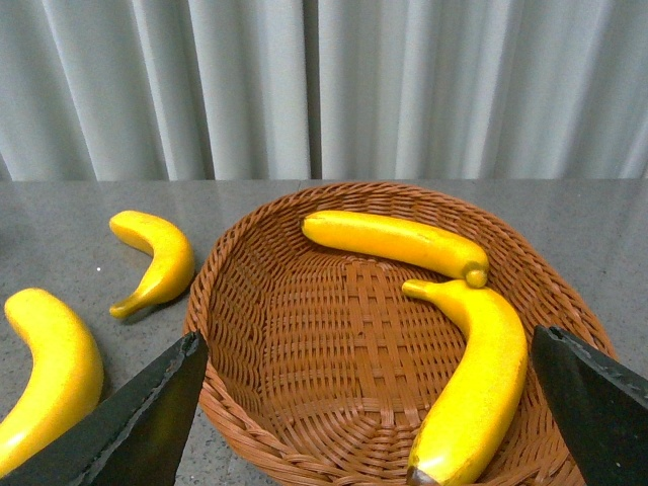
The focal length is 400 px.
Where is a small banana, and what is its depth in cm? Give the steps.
Location: (428, 247)
Edges: (306, 216), (488, 266)
Size in the image = √((488 - 306)² + (266 - 216)²) = 189 px
True size ≈ 17.6 cm
Distance from the camera = focal length × true size / size in the image = 400 × 17.6 / 189 = 37.2 cm
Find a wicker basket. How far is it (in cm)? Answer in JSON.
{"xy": [329, 367], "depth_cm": 28.6}
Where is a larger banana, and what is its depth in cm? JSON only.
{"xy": [62, 392], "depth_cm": 23.2}
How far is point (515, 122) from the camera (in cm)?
62.2
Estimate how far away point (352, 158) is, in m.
0.653
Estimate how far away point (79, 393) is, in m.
0.239
